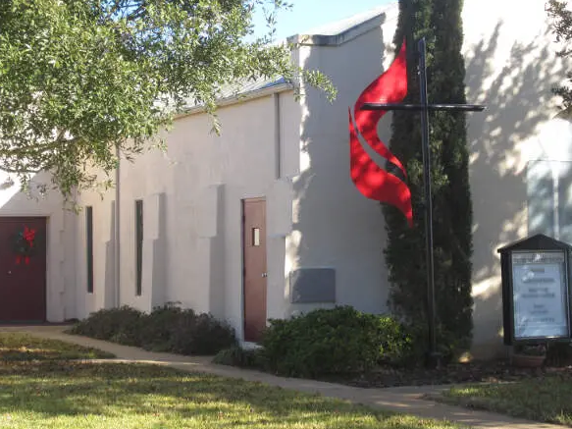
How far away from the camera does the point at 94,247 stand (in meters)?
22.2

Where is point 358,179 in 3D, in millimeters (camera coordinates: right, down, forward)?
(957, -465, 13438)

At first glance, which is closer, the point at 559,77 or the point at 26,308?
the point at 559,77

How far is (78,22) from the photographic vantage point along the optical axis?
10.3m

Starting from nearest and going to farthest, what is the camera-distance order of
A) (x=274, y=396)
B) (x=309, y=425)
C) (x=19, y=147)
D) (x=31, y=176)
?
(x=309, y=425) → (x=274, y=396) → (x=19, y=147) → (x=31, y=176)

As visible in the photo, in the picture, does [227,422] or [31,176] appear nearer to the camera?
[227,422]

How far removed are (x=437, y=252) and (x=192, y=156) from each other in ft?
18.2

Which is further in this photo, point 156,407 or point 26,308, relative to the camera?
point 26,308

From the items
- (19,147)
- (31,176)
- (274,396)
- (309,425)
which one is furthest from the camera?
(31,176)

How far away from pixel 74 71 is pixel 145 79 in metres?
1.08

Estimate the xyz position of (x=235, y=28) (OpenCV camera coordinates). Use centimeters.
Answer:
(-57, -211, 1161)

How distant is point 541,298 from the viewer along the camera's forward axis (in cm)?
1381

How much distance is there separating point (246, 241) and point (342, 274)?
2.15 meters

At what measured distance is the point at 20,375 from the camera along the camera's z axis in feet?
42.0

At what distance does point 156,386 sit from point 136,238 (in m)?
8.61

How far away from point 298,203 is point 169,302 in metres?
4.71

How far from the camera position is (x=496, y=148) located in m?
15.3

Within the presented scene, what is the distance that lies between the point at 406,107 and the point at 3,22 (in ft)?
17.3

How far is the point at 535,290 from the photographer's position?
546 inches

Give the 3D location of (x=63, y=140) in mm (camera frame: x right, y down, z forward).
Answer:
(-2849, -943, 13151)

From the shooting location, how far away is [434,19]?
14.4 m

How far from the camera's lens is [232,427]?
905 centimetres

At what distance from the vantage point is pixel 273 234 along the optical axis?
48.7ft
